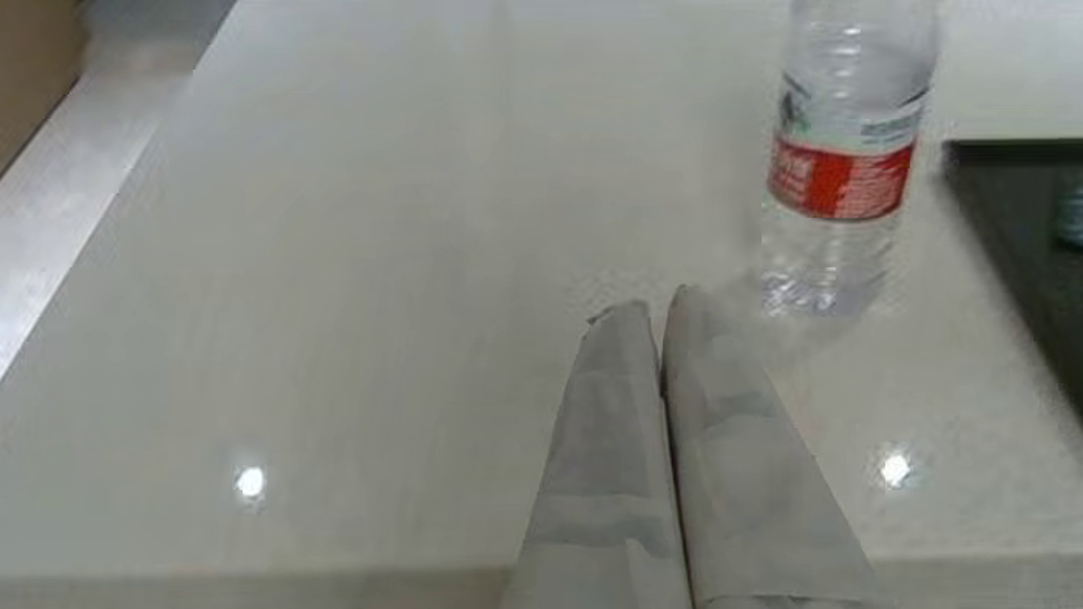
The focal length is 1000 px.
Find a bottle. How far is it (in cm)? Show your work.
Pixel: (852, 118)
Edge pixels: (784, 69), (927, 96)
Span in pixels = sqrt((927 - 784)^2 + (96 - 69)^2) = 146 px
Real span: about 6.1 cm
Depth = focal length * real span / span in pixels = 1000 * 6.1 / 146 = 41.8 cm
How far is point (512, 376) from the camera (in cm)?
46.1
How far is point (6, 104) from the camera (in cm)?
240.9
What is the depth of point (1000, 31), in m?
0.74
